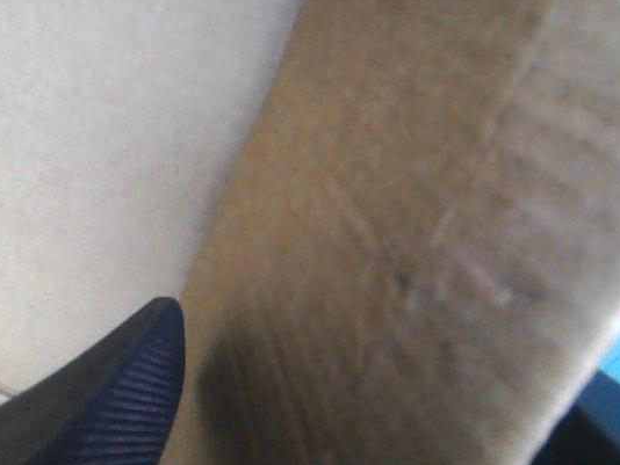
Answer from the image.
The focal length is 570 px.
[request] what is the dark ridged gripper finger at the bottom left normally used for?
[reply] it's used for gripping and holding things.
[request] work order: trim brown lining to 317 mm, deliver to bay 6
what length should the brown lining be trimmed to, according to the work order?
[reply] 317 mm
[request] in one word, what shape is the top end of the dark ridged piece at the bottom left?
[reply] rounded
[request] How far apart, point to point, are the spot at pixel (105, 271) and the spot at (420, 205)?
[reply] I get 11.9 centimetres.
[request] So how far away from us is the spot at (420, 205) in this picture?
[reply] Its depth is about 8.1 centimetres.
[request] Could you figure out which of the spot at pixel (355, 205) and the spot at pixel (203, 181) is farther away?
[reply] Farther: the spot at pixel (203, 181)
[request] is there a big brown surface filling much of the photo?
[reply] yes, there is
